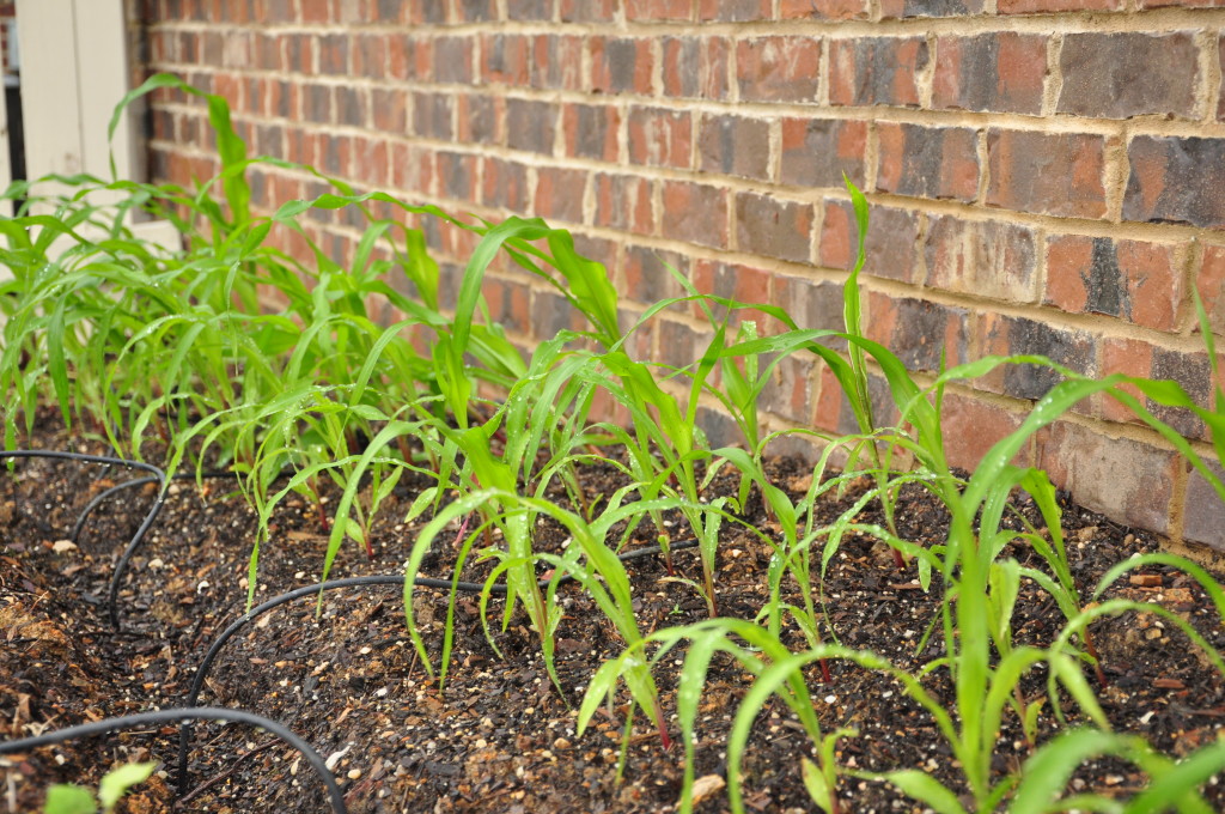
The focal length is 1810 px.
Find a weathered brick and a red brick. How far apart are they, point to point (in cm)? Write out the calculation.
Weathered brick: at (1128, 74), depth ≈ 187.9 cm
Red brick: at (1114, 280), depth ≈ 193.4 cm
Gap in the image plane ≈ 20.9 cm
Depth gap = 193.4 - 187.9 = 5.5 cm
Total distance = √(gap in the image plane² + depth gap²) = √(20.9² + 5.5²) = 21.6 cm
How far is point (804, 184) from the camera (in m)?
2.27
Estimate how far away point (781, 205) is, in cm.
231.5
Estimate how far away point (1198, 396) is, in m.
1.89
